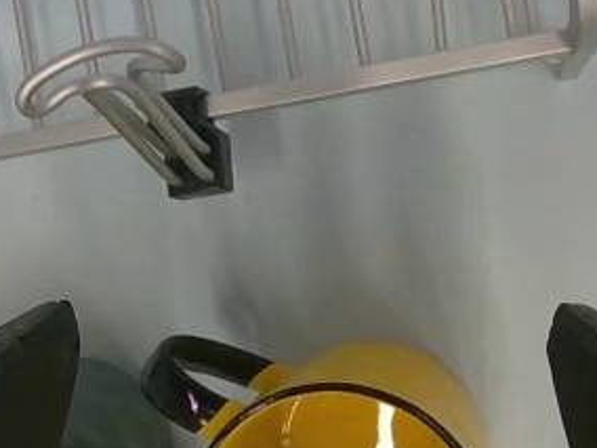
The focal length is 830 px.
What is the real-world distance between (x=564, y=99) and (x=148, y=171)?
0.16 meters

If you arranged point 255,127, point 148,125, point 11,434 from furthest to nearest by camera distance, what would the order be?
point 255,127
point 148,125
point 11,434

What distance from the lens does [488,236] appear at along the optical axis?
0.976ft

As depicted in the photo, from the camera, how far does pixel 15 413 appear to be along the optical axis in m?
0.12

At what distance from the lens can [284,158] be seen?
0.31m

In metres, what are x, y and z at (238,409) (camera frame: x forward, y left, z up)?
(0.243, 0.018, -0.055)

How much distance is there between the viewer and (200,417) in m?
0.24

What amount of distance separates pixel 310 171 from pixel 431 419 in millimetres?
120

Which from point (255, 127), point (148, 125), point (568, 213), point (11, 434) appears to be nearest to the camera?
point (11, 434)

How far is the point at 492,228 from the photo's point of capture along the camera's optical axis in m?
0.30

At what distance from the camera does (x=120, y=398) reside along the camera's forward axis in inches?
12.22

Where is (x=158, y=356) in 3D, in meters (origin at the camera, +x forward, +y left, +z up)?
(0.256, 0.043, -0.041)

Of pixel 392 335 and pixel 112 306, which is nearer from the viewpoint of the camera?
pixel 392 335

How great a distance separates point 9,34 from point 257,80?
0.11 m

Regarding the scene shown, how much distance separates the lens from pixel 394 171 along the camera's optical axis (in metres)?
0.30

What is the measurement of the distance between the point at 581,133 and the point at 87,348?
0.687 ft

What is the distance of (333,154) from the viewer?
310 mm

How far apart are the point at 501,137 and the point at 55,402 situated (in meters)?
0.20

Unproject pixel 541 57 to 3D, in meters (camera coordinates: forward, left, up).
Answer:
(0.229, -0.068, 0.047)

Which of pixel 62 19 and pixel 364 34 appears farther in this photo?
pixel 62 19

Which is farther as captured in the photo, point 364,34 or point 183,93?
point 364,34

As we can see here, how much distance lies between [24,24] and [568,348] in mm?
272

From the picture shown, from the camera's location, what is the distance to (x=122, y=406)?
307mm
